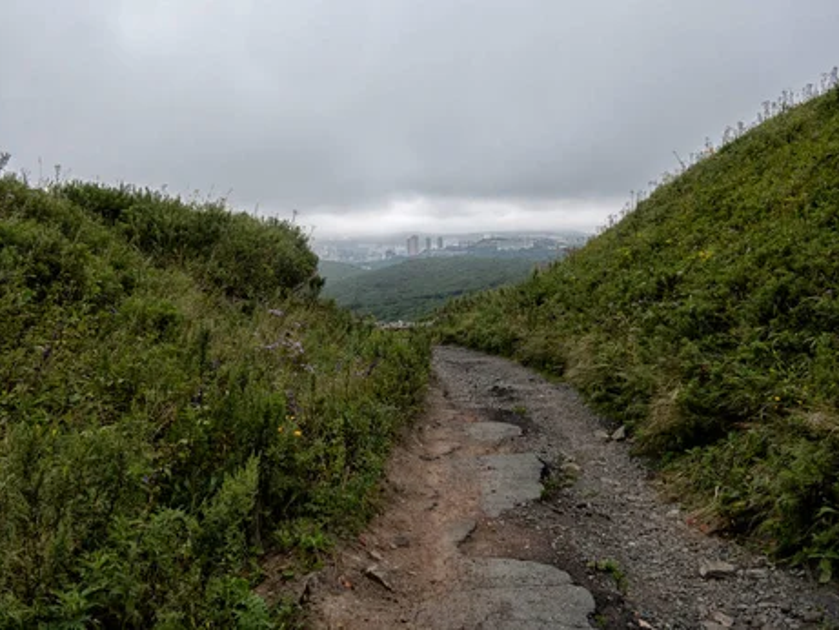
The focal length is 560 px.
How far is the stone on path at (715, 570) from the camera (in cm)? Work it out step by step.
Endpoints: (698, 569), (736, 569)
Actual size ≈ 28.7 cm
Apparent size = 736 - 698 = 38 px
Depth = focal length · actual size / apparent size = 560 · 28.7 / 38 = 422.9 cm
